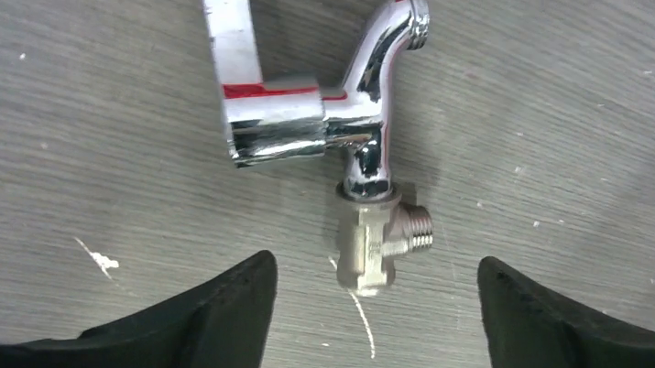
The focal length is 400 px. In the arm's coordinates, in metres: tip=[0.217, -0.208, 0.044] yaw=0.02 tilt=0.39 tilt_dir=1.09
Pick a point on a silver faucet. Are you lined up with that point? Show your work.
Silver faucet: at (293, 119)
Going straight down, the gripper lands at: (369, 249)
Gap right in the image ≈ -0.024 m
Gap up in the image ≈ 0.056 m
Image right, in the arm's axes = (cos(yaw), sin(yaw)) = (cos(0.02), sin(0.02)) = (1.000, 0.020)
Image up, in the arm's axes = (-sin(yaw), cos(yaw)) = (-0.020, 1.000)
Move = gap right × image right + gap up × image up = -0.024 × (1.000, 0.020) + 0.056 × (-0.020, 1.000) = (-0.025, 0.056) m
Goal = tip + move = (0.217, -0.208) + (-0.025, 0.056) = (0.192, -0.152) m
Length of the move = √((-0.025)² + 0.056²) = 0.061 m
Lined up (within 0.02 m)? 0.061 ≥ 0.02, so no
